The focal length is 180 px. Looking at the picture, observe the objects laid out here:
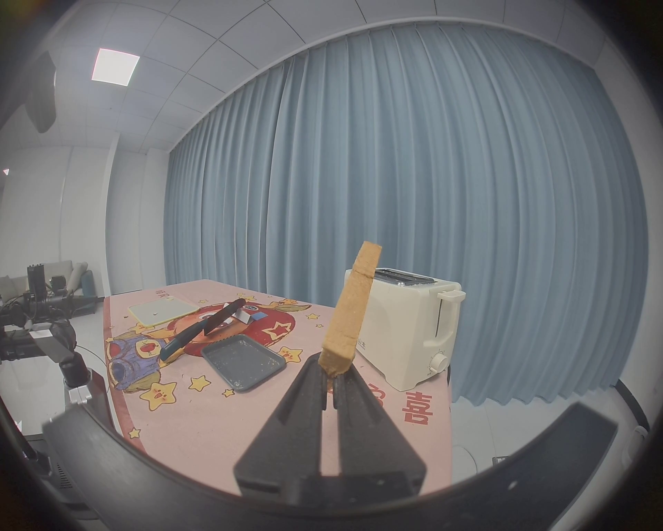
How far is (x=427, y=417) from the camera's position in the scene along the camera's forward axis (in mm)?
174

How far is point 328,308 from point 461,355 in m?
0.906

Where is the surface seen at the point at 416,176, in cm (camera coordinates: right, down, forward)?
(45.1, -47.0, 83.3)

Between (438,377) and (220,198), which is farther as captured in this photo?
(220,198)

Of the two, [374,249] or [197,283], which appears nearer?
[374,249]

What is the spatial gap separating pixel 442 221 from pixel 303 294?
1.007m

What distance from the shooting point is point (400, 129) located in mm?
868

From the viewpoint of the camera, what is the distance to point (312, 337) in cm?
40.4

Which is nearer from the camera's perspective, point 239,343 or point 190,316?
point 239,343

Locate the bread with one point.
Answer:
[351, 308]

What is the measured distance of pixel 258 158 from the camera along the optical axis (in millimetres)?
1341

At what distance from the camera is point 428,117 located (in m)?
0.756

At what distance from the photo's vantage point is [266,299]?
656 mm

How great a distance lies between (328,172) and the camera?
1.077 meters

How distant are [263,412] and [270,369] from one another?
9.1cm

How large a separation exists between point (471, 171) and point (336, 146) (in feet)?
2.674

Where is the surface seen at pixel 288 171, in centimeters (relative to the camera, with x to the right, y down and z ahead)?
(-32.3, -71.4, 125.0)

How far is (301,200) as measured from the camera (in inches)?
47.68
